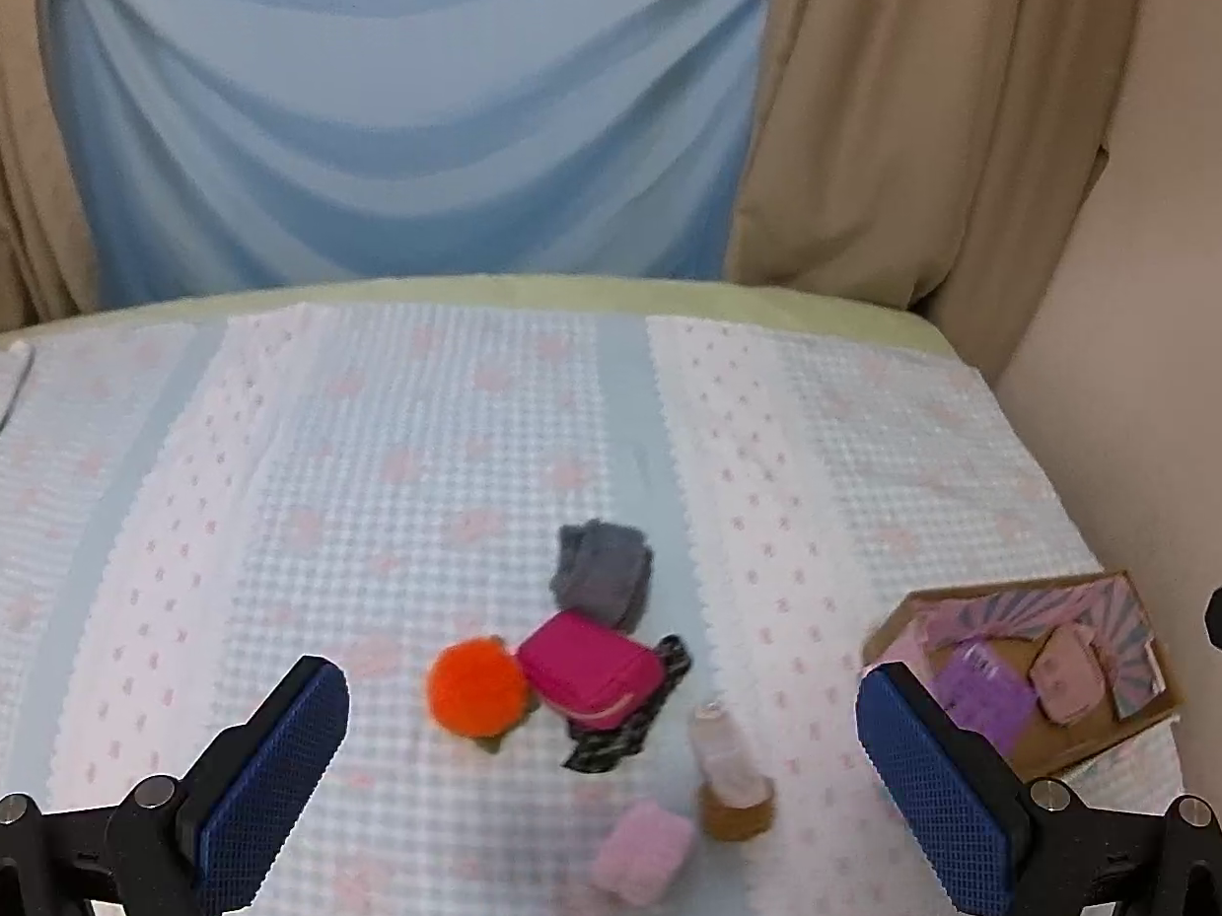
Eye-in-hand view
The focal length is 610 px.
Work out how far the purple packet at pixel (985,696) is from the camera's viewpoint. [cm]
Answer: roughly 42 cm
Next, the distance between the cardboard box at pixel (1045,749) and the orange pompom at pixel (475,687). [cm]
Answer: roughly 52 cm
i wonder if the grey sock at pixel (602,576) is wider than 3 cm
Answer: yes
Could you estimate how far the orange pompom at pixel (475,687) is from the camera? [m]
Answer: roughly 0.40 m
